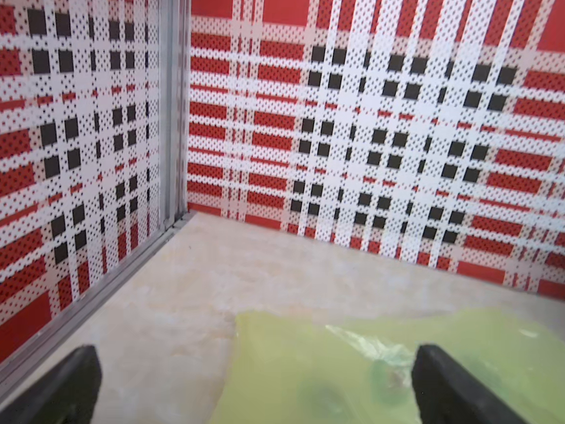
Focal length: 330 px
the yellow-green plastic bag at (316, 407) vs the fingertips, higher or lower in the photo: Lower
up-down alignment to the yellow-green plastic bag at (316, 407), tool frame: Down 21 centimetres
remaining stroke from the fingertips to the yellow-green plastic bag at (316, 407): 11 centimetres
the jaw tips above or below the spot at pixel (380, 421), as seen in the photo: Above
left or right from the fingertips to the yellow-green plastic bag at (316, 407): Right
